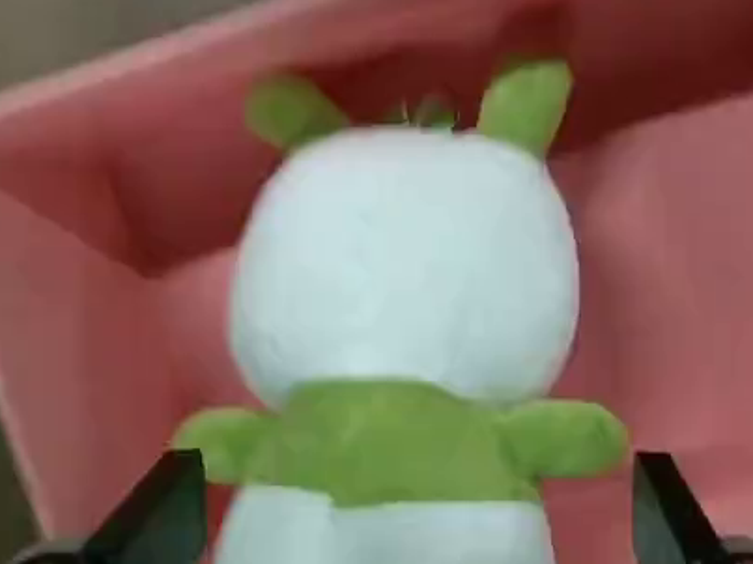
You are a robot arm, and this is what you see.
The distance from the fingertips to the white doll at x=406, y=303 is 6.1cm.
